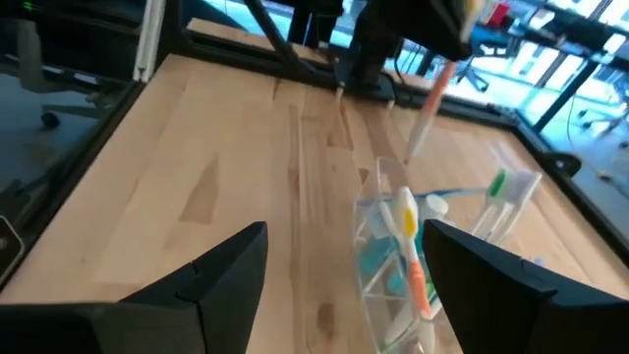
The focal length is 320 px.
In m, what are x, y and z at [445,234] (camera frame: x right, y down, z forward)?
(0.035, 0.016, 0.090)

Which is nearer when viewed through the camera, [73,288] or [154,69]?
[73,288]

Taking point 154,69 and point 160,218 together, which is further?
point 154,69

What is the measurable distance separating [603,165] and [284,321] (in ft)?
12.048

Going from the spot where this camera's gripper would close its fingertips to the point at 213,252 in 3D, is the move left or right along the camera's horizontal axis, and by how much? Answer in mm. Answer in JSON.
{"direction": "left", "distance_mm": 37}

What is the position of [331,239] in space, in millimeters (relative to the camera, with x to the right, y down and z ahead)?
(12, 70, 353)

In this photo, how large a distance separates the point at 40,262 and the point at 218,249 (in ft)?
0.877

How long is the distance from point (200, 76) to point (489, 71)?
11.940 ft

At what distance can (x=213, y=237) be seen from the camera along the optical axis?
0.313 meters

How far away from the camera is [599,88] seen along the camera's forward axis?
3.311 meters

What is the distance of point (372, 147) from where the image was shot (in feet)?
1.667

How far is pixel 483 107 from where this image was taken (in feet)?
2.406

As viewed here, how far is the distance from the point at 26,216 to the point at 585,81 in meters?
3.678

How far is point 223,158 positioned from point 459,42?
0.944 ft

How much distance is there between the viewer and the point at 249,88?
0.532 meters

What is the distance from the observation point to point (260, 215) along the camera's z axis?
0.350 metres

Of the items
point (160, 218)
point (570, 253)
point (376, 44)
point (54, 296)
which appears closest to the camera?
point (54, 296)

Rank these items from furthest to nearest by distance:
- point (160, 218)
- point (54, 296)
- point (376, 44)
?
point (376, 44) → point (160, 218) → point (54, 296)

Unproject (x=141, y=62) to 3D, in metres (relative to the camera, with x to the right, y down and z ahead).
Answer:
(-0.266, -0.168, 0.463)

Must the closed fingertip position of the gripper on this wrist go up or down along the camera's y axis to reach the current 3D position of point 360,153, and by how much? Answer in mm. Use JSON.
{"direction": "up", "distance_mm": 53}

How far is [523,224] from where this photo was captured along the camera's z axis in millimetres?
473

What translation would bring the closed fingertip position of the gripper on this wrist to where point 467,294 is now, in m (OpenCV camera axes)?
(0.026, 0.011, -0.030)

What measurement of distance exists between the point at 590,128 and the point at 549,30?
5.591 feet

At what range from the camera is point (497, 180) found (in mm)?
251

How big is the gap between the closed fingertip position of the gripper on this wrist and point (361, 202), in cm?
30.0

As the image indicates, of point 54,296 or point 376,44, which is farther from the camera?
point 376,44

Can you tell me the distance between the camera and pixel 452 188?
0.488 meters
